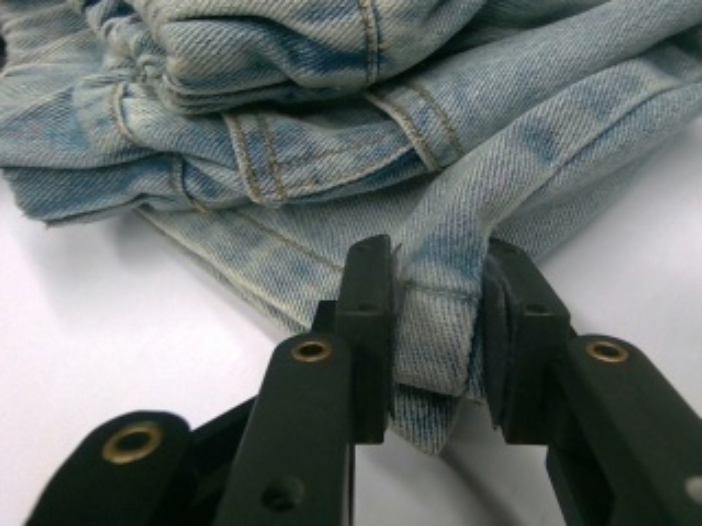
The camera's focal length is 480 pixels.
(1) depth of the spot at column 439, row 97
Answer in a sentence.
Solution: It's 98 mm away.
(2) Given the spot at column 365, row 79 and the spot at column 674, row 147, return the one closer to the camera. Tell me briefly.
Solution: The spot at column 365, row 79, I think.
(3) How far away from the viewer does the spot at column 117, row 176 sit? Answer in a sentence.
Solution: That's 114 mm.
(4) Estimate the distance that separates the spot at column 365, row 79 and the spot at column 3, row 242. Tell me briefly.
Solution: Approximately 140 mm.
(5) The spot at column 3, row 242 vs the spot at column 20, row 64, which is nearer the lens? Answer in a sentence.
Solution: The spot at column 20, row 64 is the nearer one.
